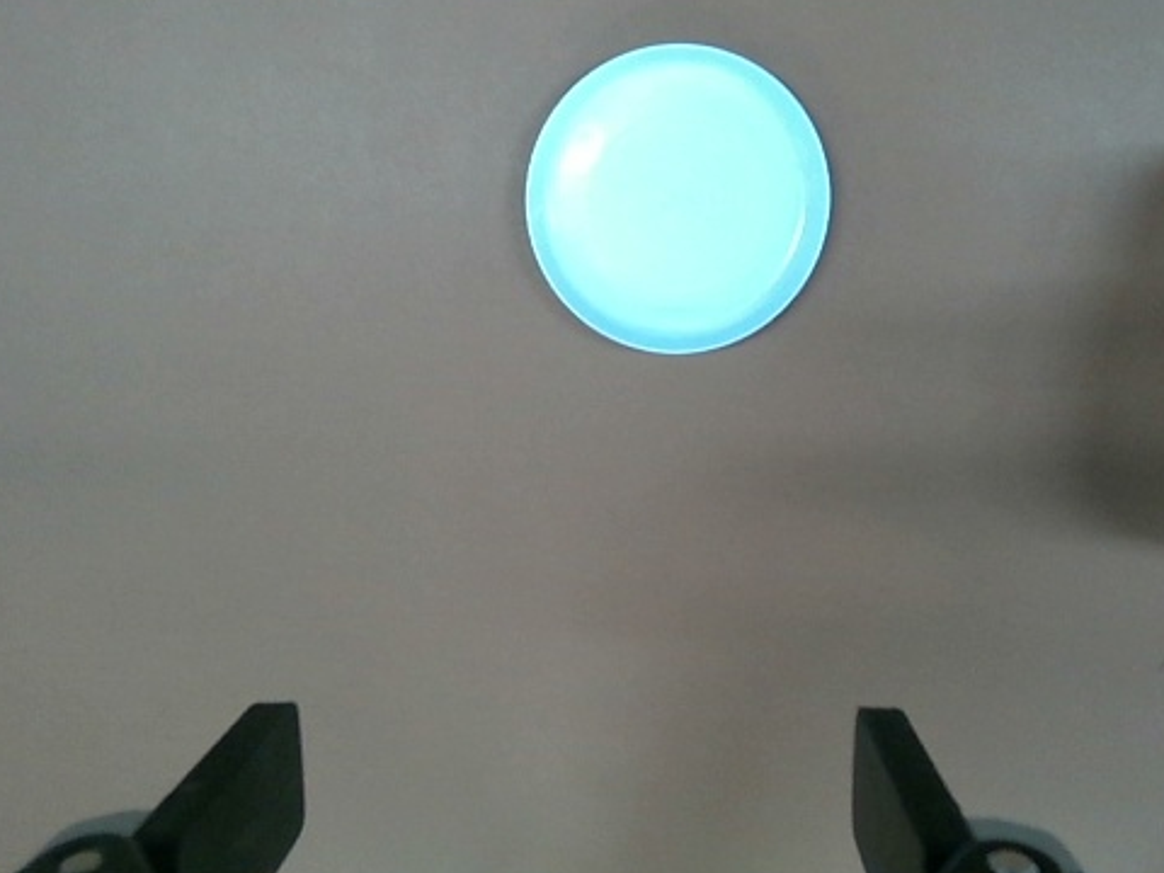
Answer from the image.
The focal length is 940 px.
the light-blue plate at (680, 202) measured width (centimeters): 18.4
